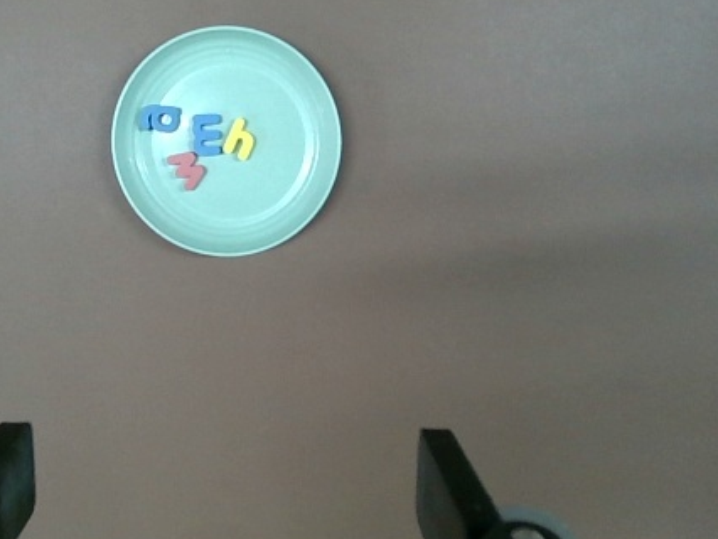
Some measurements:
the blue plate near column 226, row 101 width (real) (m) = 0.199
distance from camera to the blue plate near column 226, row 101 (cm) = 58.2
